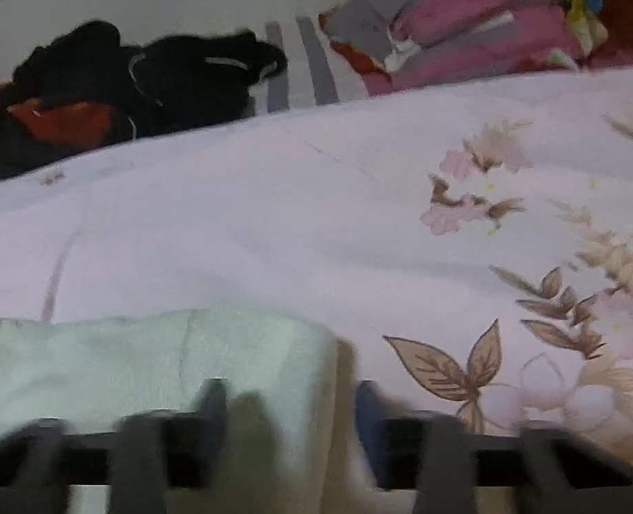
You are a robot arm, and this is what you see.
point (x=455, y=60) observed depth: 40.5 in
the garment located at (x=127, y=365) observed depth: 6.8 in
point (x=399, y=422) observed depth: 3.9 in
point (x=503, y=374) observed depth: 7.6 in
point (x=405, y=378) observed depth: 7.9 in
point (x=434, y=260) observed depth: 9.6 in
